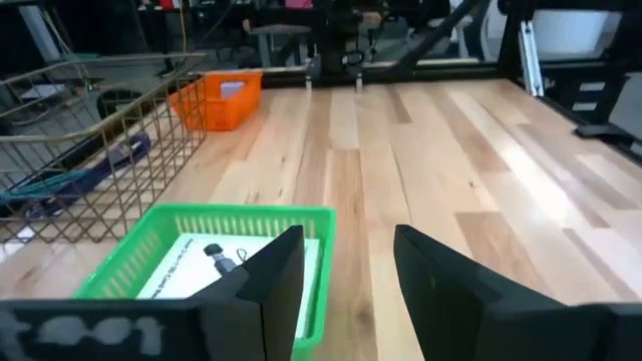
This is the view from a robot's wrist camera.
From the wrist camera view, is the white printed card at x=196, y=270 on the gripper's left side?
yes
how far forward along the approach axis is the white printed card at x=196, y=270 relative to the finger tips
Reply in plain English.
Still 104 millimetres.
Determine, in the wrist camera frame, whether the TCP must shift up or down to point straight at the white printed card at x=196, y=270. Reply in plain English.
It has to go down to point at the white printed card at x=196, y=270.
